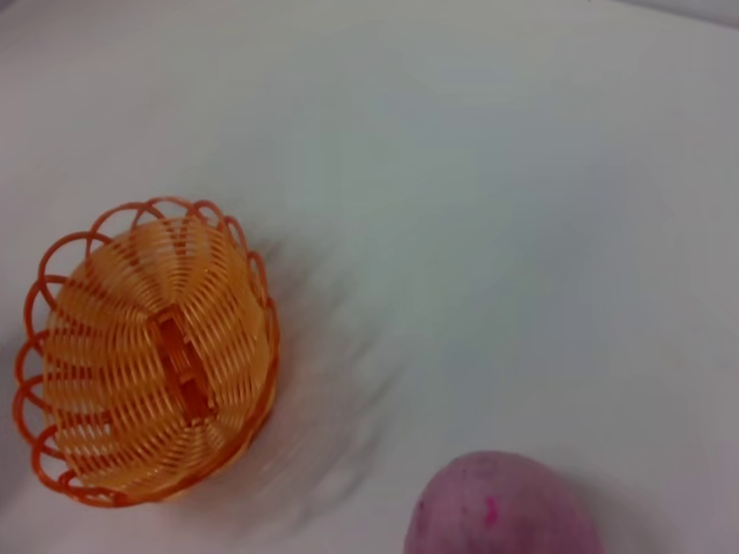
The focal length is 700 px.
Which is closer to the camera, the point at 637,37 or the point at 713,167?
the point at 713,167

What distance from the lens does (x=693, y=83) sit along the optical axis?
14.32 inches

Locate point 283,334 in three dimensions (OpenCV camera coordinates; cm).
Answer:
(-4.7, 2.8, 35.1)

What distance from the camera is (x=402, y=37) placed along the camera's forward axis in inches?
18.42

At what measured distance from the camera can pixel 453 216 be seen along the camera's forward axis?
0.362 meters

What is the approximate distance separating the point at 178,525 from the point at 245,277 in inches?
4.50

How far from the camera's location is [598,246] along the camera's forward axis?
32.4cm

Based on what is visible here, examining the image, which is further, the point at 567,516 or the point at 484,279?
the point at 484,279

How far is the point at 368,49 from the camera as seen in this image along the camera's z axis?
0.473m

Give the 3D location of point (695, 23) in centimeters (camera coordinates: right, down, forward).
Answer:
(17.5, -14.1, 38.9)

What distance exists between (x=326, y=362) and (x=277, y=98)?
0.713 ft

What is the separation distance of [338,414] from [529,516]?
0.116 meters

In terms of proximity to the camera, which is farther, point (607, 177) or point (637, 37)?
point (637, 37)

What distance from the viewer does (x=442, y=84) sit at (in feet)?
1.398

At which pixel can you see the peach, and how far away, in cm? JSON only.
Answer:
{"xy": [504, 506], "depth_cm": 22.1}

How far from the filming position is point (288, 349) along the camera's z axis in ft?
1.131

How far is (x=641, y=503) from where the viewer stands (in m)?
0.254

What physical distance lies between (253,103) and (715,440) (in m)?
0.350
